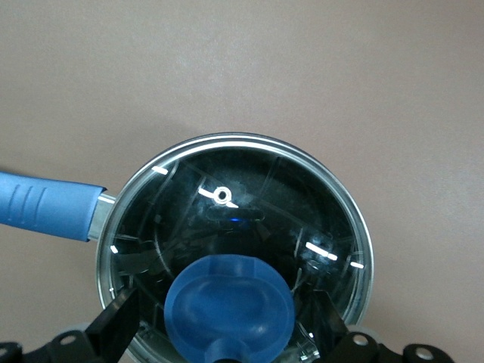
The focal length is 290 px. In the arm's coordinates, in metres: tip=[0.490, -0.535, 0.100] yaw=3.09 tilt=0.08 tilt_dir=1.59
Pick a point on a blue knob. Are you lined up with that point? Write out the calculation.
Blue knob: pixel (228, 310)
Spot straight below the gripper: (225, 295)
Gap right in the picture ≈ 0.003 m
Gap up in the picture ≈ 0.011 m, after correcting for the viewing angle (in raw pixels, the point is below the landing spot)
Picture right, in the arm's axes = (cos(yaw), sin(yaw)) = (cos(3.09), sin(3.09)) = (-0.999, 0.052)
Picture up, in the arm's axes = (-sin(yaw), cos(yaw)) = (-0.052, -0.999)
Move = gap right · picture right + gap up · picture up = 0.003 · (-0.999, 0.052) + 0.011 · (-0.052, -0.999) = (-0.004, -0.011) m
Goal = tip + move = (0.490, -0.535) + (-0.004, -0.011) = (0.486, -0.546) m
Length of the move = √((-0.004)² + (-0.011)²) = 0.012 m
Lined up (within 0.02 m)? 0.012 < 0.02, so yes
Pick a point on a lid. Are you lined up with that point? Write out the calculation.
Lid: pixel (235, 228)
Spot straight below the gripper: (225, 295)
Gap right in the picture ≈ 0.006 m
Gap up in the picture ≈ 0.035 m
Picture right, in the arm's axes = (cos(yaw), sin(yaw)) = (cos(3.09), sin(3.09)) = (-0.999, 0.052)
Picture up, in the arm's axes = (-sin(yaw), cos(yaw)) = (-0.052, -0.999)
Move = gap right · picture right + gap up · picture up = 0.006 · (-0.999, 0.052) + 0.035 · (-0.052, -0.999) = (-0.008, -0.035) m
Goal = tip + move = (0.490, -0.535) + (-0.008, -0.035) = (0.482, -0.570) m
Length of the move = √((-0.008)² + (-0.035)²) = 0.036 m
Lined up (within 0.02 m)? 0.036 ≥ 0.02, so no
